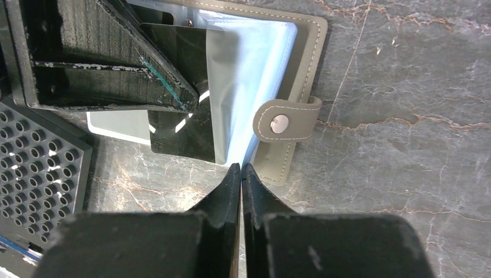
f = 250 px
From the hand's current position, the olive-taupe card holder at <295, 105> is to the right.
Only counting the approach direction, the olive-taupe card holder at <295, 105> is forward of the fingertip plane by 0.008 meters.
